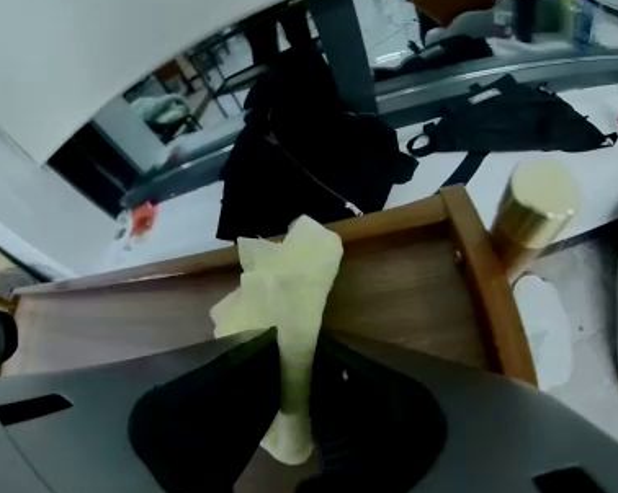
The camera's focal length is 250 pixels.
Operator: Depth reading at the black garment at (309,146)? Answer 'n/a' if you can't see it.
Robot: 17.8 inches
Operator: Please report the distance between the lens and pixel (139,147).
Robot: 34.8 inches
Operator: Check whether the distance from the camera to pixel (129,325) exceeds 3 inches. True or false?
Robot: true
